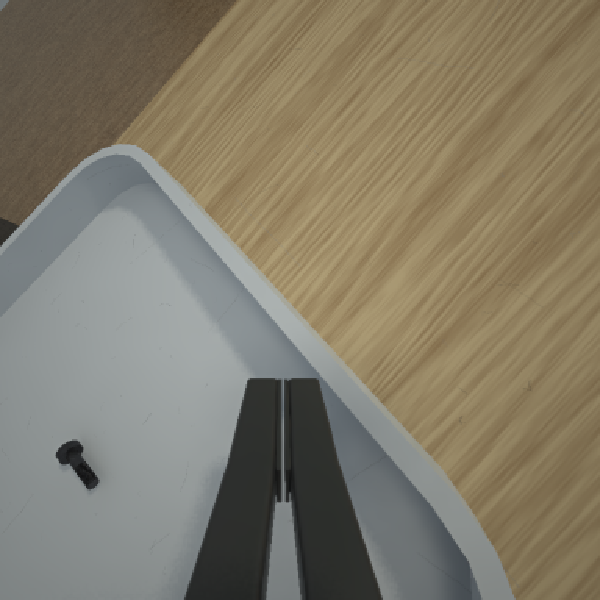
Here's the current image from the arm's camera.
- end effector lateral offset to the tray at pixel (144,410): Left: 7 centimetres.
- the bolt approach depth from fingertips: 3 centimetres.
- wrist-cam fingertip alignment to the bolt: Left: 11 centimetres, then down: 8 centimetres.
